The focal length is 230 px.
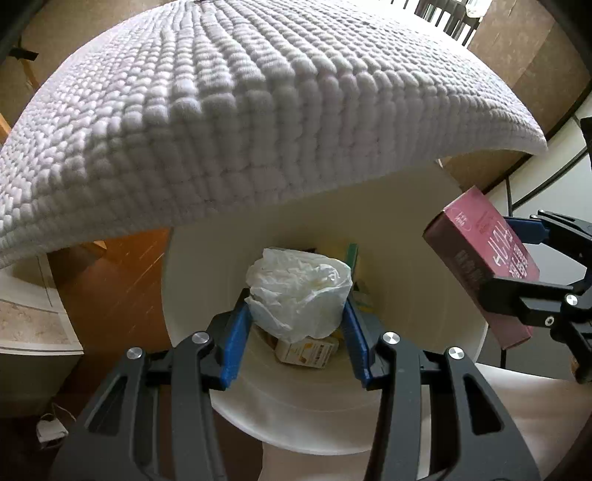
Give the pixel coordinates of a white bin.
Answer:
[434, 261]

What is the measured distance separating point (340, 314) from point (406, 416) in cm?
5.9

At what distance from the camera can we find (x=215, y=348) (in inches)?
2.80

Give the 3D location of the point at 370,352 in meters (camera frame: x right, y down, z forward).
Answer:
(0.027, 0.040, 0.068)

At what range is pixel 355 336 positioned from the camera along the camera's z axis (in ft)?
0.268

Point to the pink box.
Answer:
[481, 255]

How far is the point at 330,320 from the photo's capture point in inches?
3.77

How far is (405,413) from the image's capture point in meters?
0.040

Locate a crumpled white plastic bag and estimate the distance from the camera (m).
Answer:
(299, 296), 0.090 m

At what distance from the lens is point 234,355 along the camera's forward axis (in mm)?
75

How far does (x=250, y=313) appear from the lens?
0.096 metres

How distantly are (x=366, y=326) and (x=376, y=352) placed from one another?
14 mm

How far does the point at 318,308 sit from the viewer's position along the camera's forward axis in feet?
0.300

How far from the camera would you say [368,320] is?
0.283 feet

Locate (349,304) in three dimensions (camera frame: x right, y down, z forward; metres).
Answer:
(0.025, 0.029, 0.095)

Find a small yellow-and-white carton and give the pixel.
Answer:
(306, 353)

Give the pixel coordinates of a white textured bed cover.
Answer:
(241,110)
